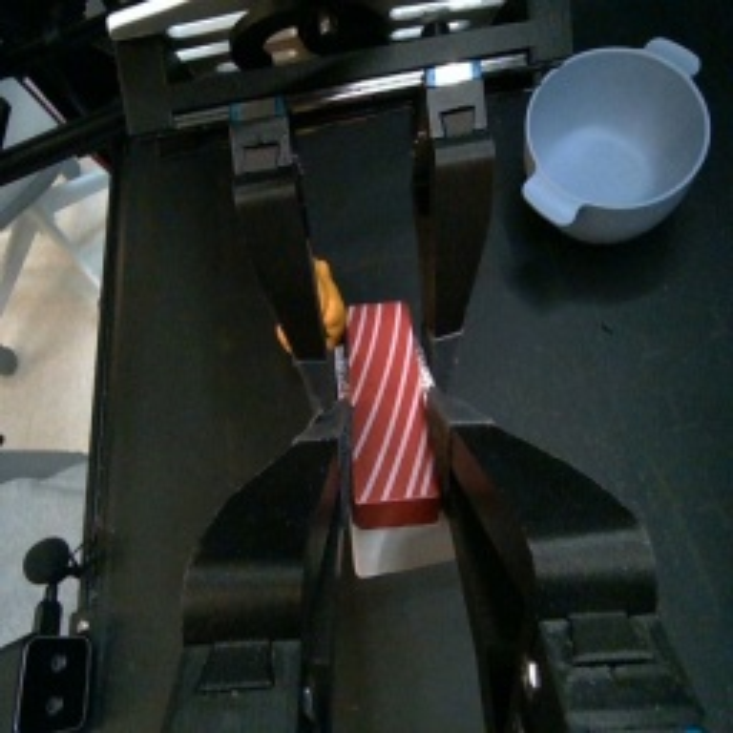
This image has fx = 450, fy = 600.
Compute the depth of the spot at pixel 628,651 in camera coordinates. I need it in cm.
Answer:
6.8
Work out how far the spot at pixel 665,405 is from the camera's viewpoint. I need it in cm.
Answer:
29.7
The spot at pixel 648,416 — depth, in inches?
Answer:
11.7
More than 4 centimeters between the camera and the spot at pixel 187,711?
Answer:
Yes.
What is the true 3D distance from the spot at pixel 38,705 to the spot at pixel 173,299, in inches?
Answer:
9.9
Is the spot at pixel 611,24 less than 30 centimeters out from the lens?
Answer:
No.
